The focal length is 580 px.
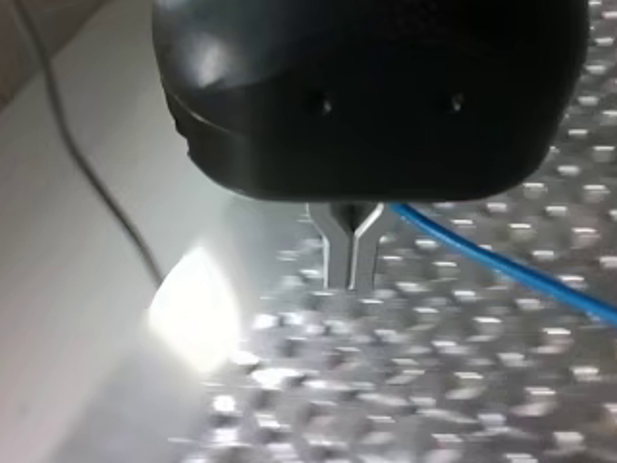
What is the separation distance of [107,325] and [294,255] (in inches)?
3.41

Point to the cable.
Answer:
(546, 284)

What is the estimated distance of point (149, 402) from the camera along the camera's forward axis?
212 mm

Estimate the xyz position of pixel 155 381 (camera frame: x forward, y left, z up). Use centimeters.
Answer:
(21.8, 5.7, -5.6)

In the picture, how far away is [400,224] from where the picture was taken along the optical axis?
0.746 feet

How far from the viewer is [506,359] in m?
0.174

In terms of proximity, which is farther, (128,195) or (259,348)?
(128,195)

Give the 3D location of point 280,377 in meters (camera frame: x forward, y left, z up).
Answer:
(0.198, 0.010, -0.050)

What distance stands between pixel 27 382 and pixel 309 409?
0.430ft

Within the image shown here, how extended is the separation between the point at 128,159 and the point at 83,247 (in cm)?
6.7

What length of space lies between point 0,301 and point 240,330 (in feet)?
0.471

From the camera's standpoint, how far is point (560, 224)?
201 millimetres

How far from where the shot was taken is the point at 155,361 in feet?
0.737

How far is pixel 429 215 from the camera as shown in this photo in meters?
0.225

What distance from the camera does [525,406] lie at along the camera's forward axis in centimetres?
16.3

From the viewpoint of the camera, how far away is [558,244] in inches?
7.71

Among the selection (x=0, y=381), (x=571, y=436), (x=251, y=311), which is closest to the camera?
(x=571, y=436)

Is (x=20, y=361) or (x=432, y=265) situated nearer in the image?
(x=432, y=265)
